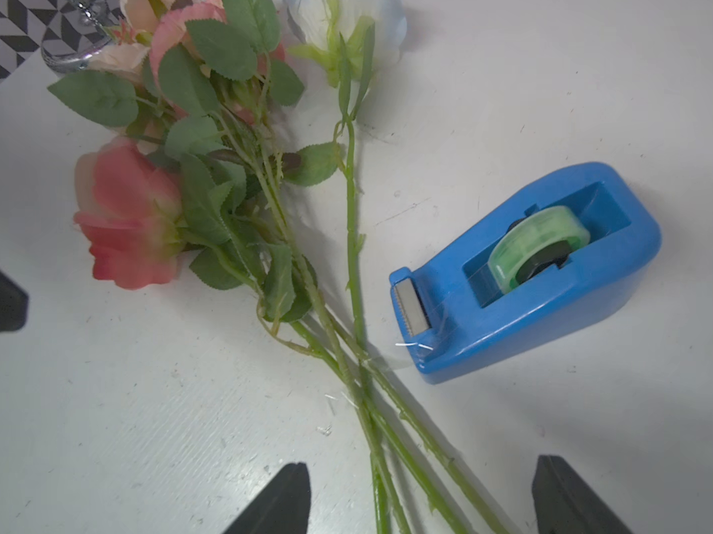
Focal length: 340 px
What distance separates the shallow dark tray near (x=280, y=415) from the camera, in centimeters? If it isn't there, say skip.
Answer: skip
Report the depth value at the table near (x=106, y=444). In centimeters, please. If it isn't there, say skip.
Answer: 21.3 centimeters
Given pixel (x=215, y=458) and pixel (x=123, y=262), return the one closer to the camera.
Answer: pixel (x=215, y=458)
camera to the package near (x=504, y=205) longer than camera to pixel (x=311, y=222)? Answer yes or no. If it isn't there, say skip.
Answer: skip
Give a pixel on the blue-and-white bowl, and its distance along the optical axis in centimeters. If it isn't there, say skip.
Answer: skip
